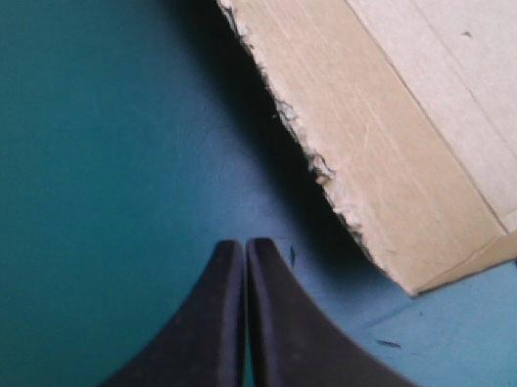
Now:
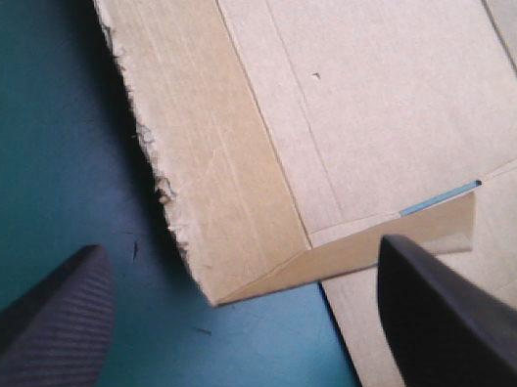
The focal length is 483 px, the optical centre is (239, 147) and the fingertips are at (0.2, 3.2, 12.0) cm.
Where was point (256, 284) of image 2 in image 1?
[458, 270]
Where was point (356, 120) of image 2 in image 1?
out of view
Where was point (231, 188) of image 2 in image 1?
[396, 163]
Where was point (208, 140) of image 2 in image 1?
[358, 113]
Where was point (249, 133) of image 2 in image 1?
[400, 107]
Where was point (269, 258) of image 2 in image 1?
[462, 243]
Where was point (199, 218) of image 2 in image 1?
[367, 197]
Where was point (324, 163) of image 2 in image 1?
[500, 132]
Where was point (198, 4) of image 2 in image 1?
out of view
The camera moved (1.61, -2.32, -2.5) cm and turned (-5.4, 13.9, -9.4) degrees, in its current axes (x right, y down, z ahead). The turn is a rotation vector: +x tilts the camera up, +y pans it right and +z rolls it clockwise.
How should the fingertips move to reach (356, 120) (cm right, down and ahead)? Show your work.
Same point in image 1: out of view, so can't triangulate
Depth by eye ≈ 28.1 cm
Right of the camera = (x - centre x) × depth / focal length = (356 - 239) × 28.1 / 483 = 6.8 cm
Down from the camera = (y - centre y) × depth / focal length = (120 - 147) × 28.1 / 483 = -1.6 cm
Offset = (right, down, depth) - fingertips = (6.8, -1.6, 28.1) - (0.2, 3.2, 12.0) = (6.6, -4.8, 16.1) cm
Would the fingertips close on that exact spot? no
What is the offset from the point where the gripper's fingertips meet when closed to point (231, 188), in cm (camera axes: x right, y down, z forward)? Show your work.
Same point in image 1: (396, 163)
Lens distortion: small
With the camera's turn undone = (396, 163) rotated by (5.4, -13.9, 9.4) degrees = (273, 133)
Shift in y = 133 - 188 = -55 px
Pixels from centre = 133 - 147 = -14 px
Depth = (focal length × move down - pixels from centre × move ahead) / shift = (483 × (-2.32) - (-14) × (-2.5)) / (-55) = (-1120.56 - 35) / (-55) = -1155.56 / (-55) = 21.0 cm
Right of the camera = (x - centre x) × depth / focal length = (231 - 239) × 21.0 / 483 = -0.3 cm
Down from the camera = (y - centre y) × depth / focal length = (188 - 147) × 21.0 / 483 = 1.8 cm
Offset = (right, down, depth) - fingertips = (-0.3, 1.8, 21.0) - (0.2, 3.2, 12.0) = (-0.5, -1.4, 9.0) cm
Would the fingertips close on that exact spot? no
